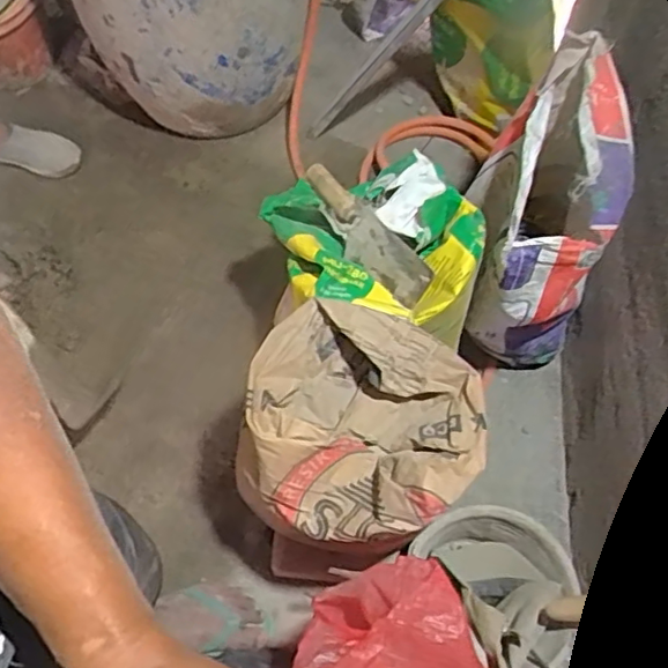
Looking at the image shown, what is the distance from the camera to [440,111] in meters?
1.48

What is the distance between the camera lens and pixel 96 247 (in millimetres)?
1423

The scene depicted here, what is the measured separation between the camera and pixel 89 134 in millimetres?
1587

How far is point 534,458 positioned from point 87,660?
102.2 cm

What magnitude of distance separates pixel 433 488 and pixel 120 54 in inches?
39.78

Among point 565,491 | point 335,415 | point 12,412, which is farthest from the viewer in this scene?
point 565,491

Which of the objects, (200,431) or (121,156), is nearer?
(200,431)

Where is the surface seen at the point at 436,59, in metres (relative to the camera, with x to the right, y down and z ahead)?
(0.206, -0.552, 1.386)

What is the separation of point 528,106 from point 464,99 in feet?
1.50

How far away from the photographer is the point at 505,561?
3.496 ft

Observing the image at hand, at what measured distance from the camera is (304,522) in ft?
2.81

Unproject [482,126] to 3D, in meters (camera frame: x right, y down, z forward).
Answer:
(0.301, -0.420, 1.397)

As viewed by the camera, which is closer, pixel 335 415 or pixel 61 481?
pixel 61 481

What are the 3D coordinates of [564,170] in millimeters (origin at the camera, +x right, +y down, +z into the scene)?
(371, -263, 1110)

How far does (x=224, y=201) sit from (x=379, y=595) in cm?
89.0

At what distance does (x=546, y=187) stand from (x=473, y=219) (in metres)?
0.25

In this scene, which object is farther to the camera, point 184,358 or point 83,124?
point 83,124

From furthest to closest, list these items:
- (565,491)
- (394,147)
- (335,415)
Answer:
(394,147)
(565,491)
(335,415)

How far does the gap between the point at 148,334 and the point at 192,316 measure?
9.4 cm

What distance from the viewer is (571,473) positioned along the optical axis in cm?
115.5

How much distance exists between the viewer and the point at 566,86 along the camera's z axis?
3.169 feet

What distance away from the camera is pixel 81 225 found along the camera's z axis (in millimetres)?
1446

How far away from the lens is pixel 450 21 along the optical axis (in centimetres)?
124.6
